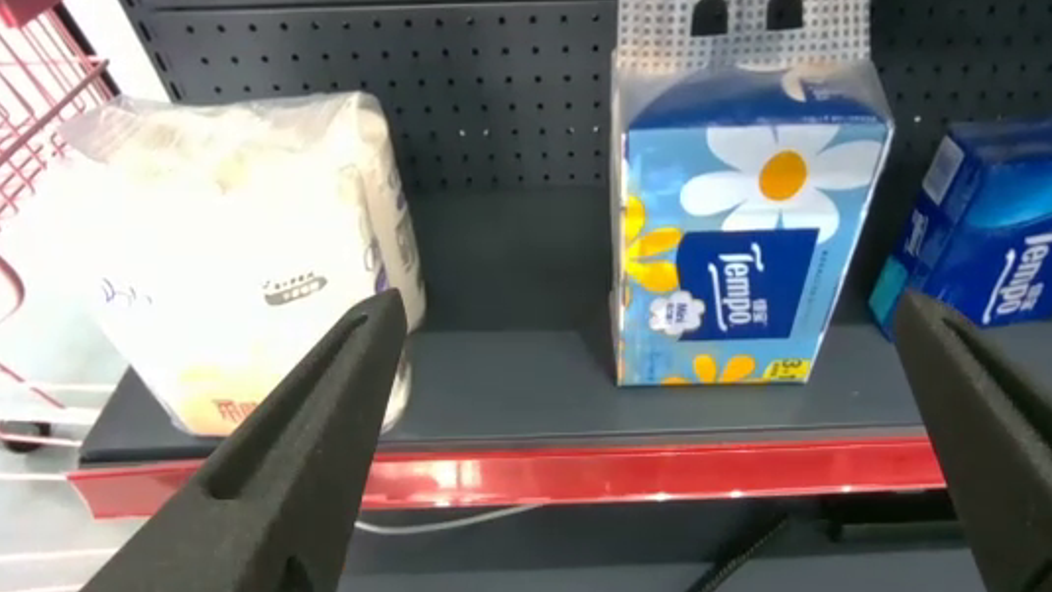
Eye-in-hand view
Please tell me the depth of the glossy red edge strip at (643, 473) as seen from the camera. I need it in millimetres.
Around 429 mm.
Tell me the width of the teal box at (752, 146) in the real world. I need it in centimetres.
Approximately 13.6 cm.
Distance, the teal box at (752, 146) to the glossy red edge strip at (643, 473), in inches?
roughly 8.7 in
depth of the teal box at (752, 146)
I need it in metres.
Around 0.314 m.
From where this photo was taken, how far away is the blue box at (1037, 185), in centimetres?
37.9 cm or so.
